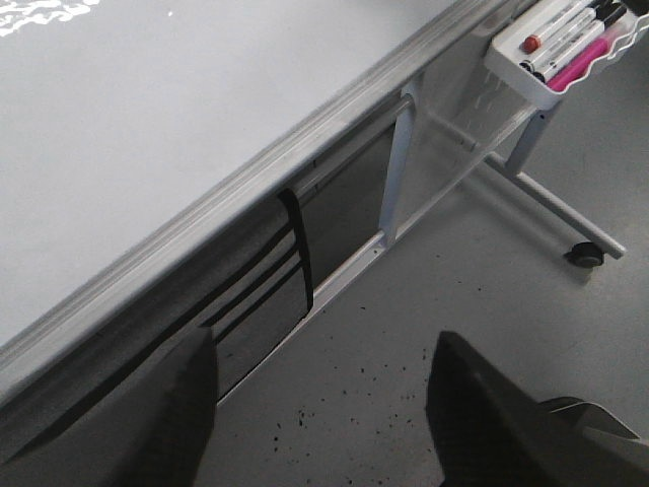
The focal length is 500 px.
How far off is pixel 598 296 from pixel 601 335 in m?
0.084

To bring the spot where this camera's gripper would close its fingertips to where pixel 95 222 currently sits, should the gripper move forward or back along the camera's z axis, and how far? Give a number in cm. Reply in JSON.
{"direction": "forward", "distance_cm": 10.5}

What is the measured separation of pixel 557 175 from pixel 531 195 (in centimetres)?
13.9

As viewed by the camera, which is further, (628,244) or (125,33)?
(628,244)

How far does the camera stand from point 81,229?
0.219m

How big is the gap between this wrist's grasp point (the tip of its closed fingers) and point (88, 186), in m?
0.150

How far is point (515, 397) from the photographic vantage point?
0.281 ft

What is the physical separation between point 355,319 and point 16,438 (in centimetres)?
78.2

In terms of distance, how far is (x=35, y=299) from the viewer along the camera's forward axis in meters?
0.217

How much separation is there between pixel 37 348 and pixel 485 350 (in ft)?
3.114

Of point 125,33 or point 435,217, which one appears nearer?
point 125,33

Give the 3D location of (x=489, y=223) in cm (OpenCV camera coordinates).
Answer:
(37.9, 0.1, 116.0)

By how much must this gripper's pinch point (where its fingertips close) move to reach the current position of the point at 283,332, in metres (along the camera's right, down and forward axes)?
(-0.048, 0.093, 0.461)

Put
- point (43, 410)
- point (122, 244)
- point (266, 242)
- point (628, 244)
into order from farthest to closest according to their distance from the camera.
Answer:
point (628, 244)
point (266, 242)
point (43, 410)
point (122, 244)

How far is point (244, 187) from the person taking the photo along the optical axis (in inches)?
10.07

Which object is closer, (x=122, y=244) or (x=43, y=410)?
(x=122, y=244)

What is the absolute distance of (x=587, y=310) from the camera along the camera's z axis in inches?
41.89

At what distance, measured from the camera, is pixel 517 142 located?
1.063m

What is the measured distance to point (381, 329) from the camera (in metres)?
1.043

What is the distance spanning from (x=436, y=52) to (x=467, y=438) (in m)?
0.254

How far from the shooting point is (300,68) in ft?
0.845

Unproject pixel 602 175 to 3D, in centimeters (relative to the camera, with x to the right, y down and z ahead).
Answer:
(66.7, -11.6, 121.2)

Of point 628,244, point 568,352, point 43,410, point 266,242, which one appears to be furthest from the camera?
point 628,244

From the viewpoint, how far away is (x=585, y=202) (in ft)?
3.875

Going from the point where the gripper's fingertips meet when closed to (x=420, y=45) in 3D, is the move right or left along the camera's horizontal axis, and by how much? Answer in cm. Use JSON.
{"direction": "right", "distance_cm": 5.6}

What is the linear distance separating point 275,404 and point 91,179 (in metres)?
0.853

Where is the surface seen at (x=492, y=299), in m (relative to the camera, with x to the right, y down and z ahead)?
(0.359, 0.164, 1.078)
